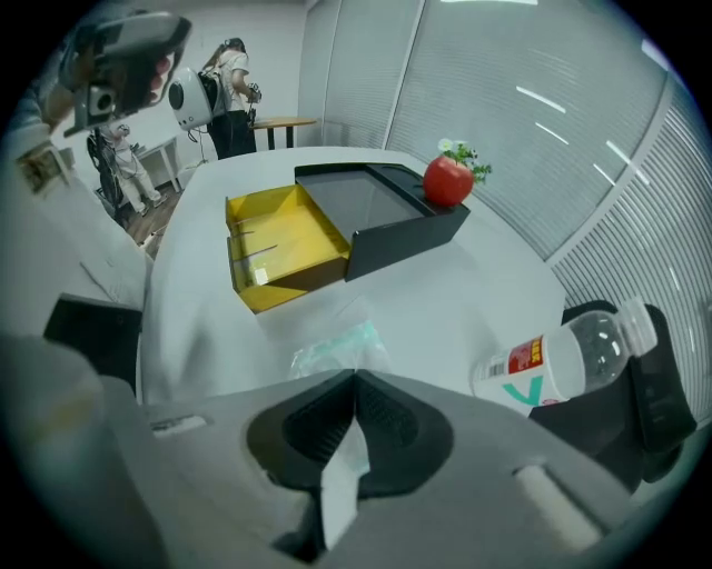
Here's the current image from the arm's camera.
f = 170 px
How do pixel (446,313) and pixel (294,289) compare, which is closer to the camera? Pixel (294,289).
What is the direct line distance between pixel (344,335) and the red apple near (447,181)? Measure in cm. 25.2 cm.
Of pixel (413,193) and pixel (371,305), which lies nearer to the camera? Pixel (371,305).
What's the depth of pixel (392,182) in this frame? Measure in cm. 26.2 cm.
